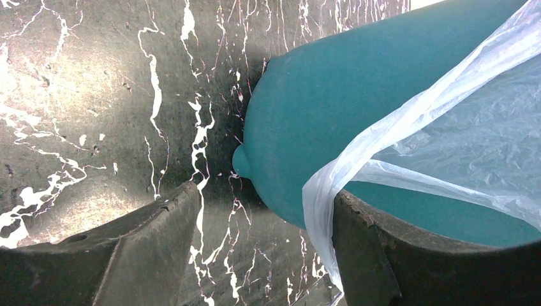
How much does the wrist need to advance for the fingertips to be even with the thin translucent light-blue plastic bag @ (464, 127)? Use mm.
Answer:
26
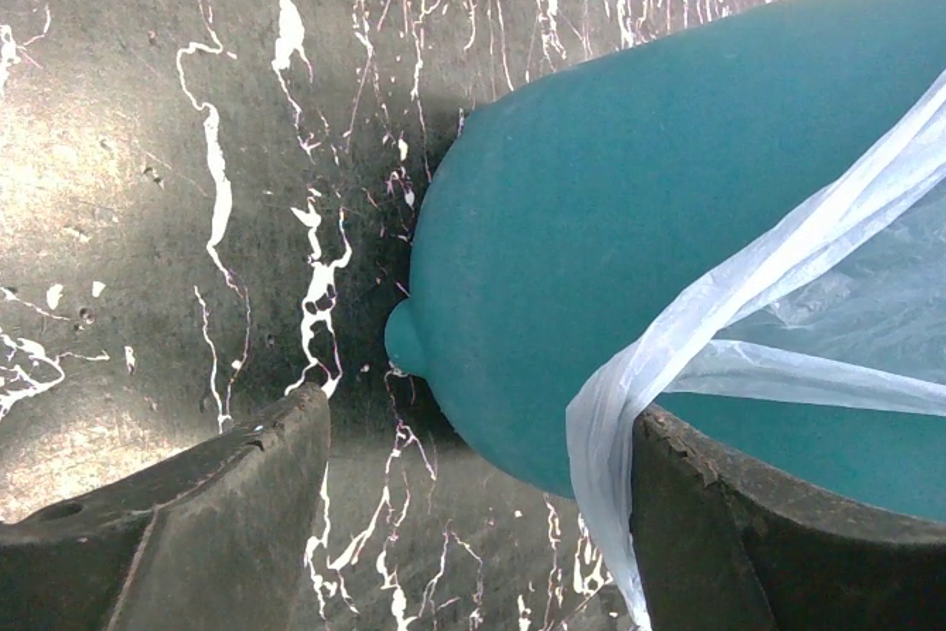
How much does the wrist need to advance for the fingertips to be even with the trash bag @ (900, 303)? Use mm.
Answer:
17
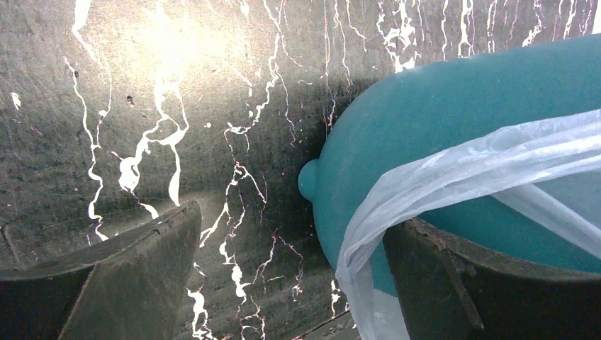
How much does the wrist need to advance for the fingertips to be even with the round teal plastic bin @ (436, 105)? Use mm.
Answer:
31
